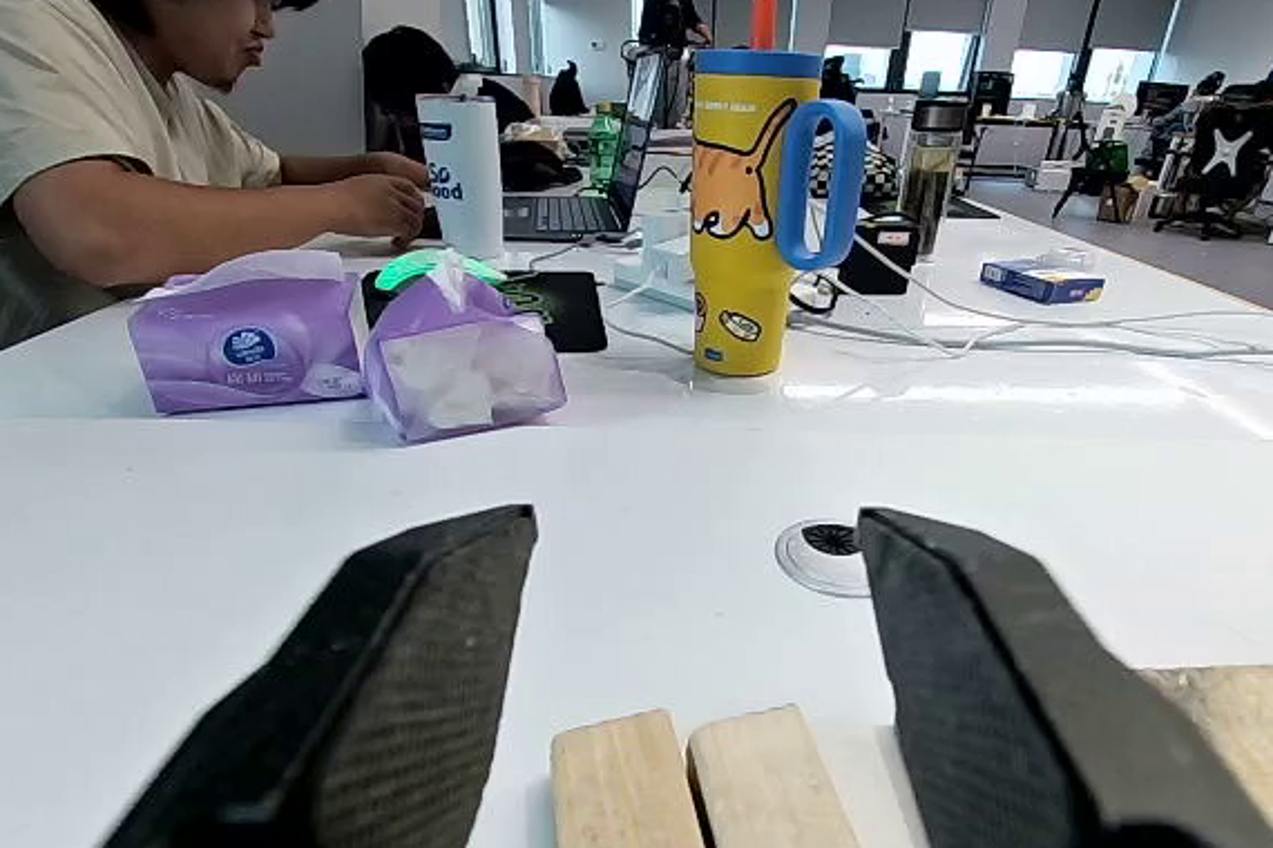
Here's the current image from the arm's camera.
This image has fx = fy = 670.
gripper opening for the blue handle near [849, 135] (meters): 0.05
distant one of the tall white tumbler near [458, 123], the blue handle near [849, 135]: tall white tumbler
